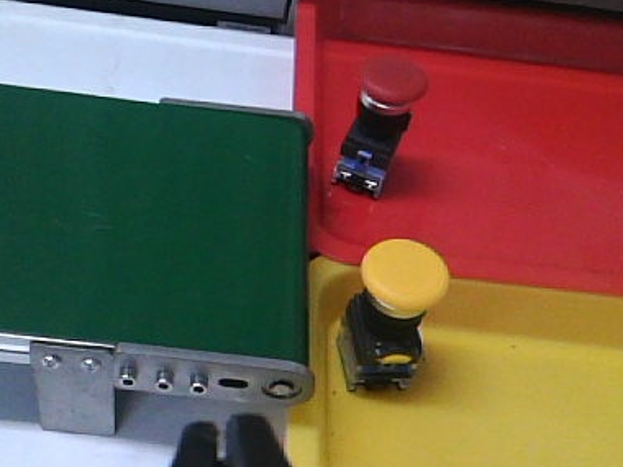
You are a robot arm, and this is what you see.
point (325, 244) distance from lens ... 419 millimeters
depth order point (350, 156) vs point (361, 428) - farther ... Point (350, 156)
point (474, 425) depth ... 396 millimeters
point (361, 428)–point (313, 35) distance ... 274 millimeters
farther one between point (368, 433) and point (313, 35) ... Point (313, 35)
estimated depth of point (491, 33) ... 590 millimeters
